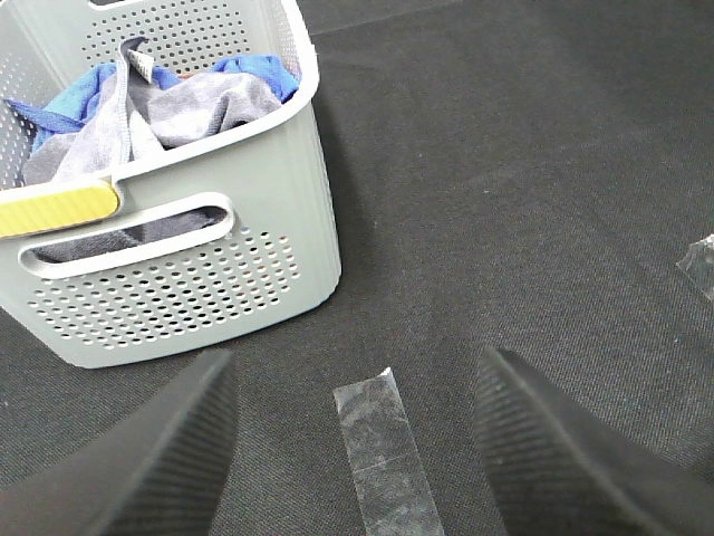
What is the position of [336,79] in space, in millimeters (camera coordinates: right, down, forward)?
(-22, -194, 654)

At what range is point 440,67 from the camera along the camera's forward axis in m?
0.644

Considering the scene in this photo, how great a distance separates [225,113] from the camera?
433 millimetres

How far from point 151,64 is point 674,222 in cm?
49.6

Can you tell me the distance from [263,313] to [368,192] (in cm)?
17.0

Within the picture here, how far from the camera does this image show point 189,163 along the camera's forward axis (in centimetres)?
29.2

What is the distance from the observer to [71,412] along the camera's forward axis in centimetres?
41.2

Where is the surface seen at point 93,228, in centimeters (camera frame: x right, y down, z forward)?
(-14.3, -0.8, 30.3)

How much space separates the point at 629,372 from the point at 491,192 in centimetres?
19.4

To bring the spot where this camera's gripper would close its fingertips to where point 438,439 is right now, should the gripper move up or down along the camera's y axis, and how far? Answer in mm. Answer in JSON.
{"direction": "down", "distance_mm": 97}

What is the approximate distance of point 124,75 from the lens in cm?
46.5

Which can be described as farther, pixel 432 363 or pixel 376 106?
pixel 376 106

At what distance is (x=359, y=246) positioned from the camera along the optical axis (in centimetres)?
48.1

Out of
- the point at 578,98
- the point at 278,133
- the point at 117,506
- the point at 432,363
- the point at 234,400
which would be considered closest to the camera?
the point at 117,506

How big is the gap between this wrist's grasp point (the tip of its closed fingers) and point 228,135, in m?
0.197

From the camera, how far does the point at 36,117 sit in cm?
48.5

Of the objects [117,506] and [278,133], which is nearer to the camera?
[117,506]

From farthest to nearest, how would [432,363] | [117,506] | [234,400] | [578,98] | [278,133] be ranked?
[578,98] > [432,363] > [278,133] > [234,400] > [117,506]

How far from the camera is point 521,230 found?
46.9cm

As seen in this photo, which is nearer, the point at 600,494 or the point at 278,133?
the point at 600,494

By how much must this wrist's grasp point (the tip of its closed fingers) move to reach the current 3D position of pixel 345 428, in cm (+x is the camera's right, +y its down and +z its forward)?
(-0.7, 9.4, 25.6)

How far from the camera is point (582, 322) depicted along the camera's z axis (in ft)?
1.329

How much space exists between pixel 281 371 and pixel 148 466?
34.5 centimetres

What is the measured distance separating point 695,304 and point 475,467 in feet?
0.667

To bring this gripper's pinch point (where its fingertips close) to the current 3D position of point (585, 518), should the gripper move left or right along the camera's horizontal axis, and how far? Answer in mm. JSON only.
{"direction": "right", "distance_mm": 30}

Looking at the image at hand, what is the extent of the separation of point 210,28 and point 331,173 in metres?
0.217

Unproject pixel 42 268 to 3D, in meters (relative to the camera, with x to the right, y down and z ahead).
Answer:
(-0.183, 0.015, 0.326)
